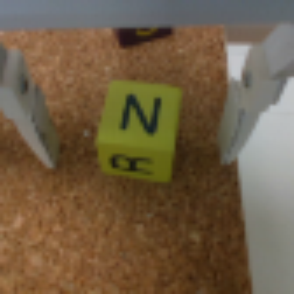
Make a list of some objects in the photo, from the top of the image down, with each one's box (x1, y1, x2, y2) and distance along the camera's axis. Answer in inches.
- dark maroon block: [116, 28, 172, 46]; 8.8 in
- yellow letter cube: [94, 80, 182, 182]; 6.3 in

